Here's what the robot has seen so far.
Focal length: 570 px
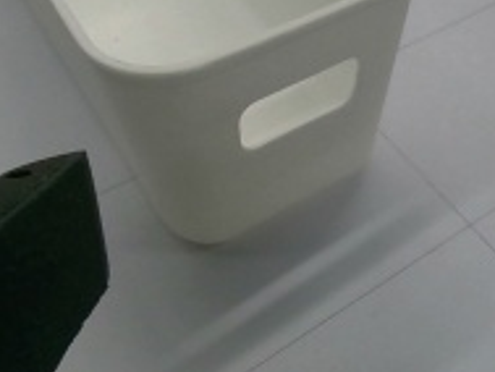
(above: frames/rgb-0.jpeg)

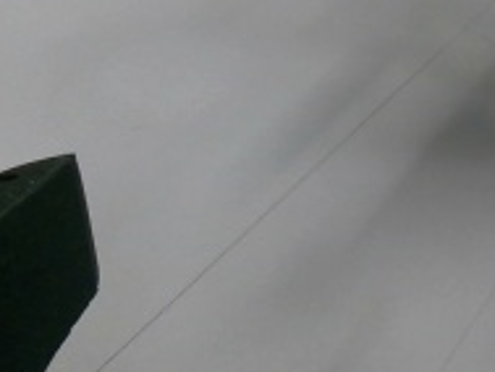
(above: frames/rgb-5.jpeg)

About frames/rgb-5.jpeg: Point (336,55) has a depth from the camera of 297 mm.
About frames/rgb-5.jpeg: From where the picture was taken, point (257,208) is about 239 mm away.
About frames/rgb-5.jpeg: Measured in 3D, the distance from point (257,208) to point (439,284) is 80 mm.
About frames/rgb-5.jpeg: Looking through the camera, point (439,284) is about 215 mm away.
